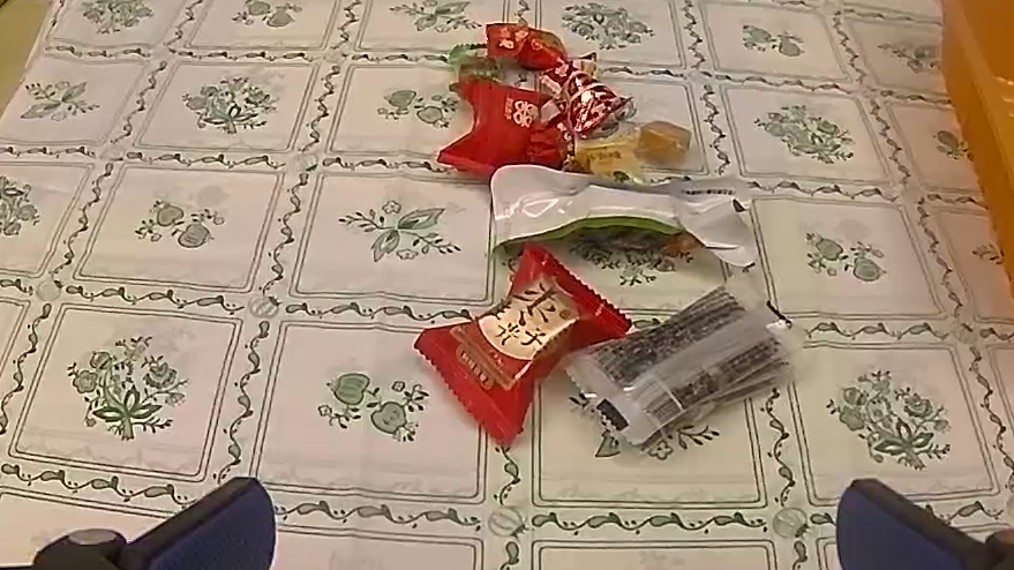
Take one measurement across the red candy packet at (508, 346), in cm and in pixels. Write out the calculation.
Physical span ≈ 6.4 cm
Edge pixels: (455, 397), (578, 281)
Span in the image = sqrt((578 - 455)^2 + (397 - 281)^2) = 169 px
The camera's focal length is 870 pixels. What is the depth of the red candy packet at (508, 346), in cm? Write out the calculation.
Distance = focal length * physical span / span in the image = 870 * 6.4 / 169 = 32.9 cm
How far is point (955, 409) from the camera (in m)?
0.336
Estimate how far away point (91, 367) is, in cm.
31.4
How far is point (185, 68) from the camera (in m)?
0.444
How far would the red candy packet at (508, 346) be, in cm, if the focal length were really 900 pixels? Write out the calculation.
Distance = focal length * physical span / span in the image = 900 * 6.4 / 169 = 34.1 cm
